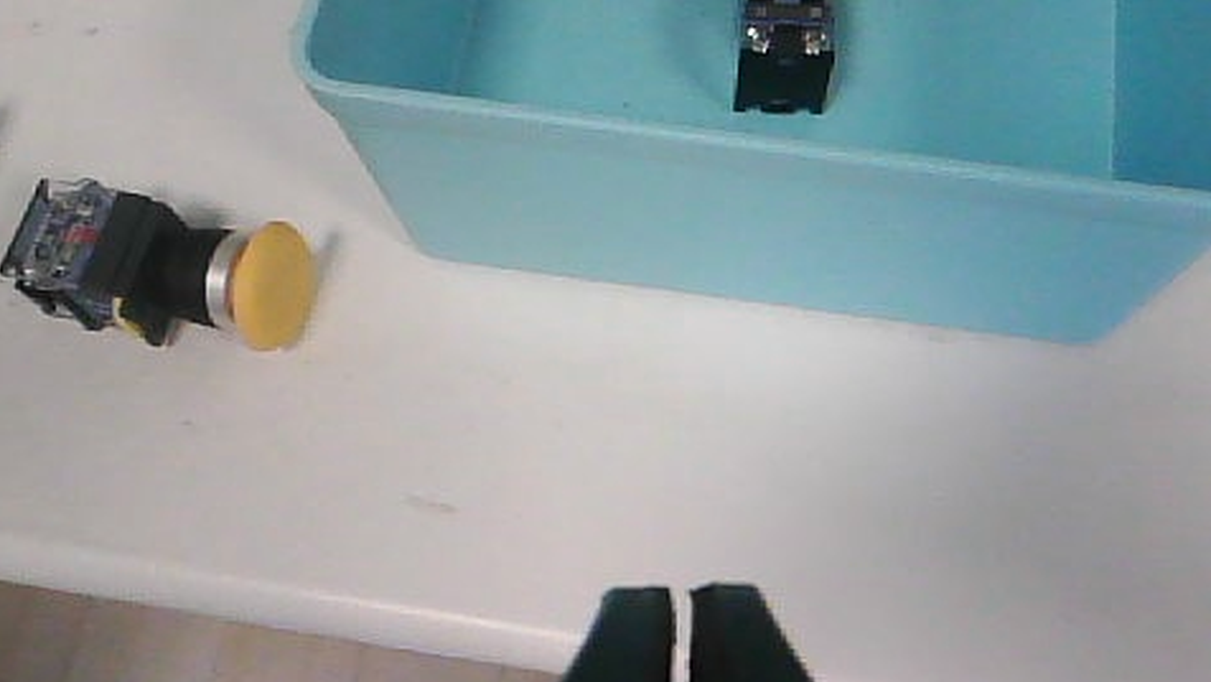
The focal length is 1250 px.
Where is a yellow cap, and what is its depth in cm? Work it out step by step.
Pixel: (273, 271)
Endpoints: (272, 222), (272, 347)
Size in pixels = 347 - 222 = 125 px
Actual size ≈ 3.6 cm
Depth = focal length × actual size / size in pixels = 1250 × 3.6 / 125 = 36.0 cm
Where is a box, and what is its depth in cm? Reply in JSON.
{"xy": [1054, 118], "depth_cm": 40.8}
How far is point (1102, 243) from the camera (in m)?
0.312
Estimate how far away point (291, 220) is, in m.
0.396
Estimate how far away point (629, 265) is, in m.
0.372
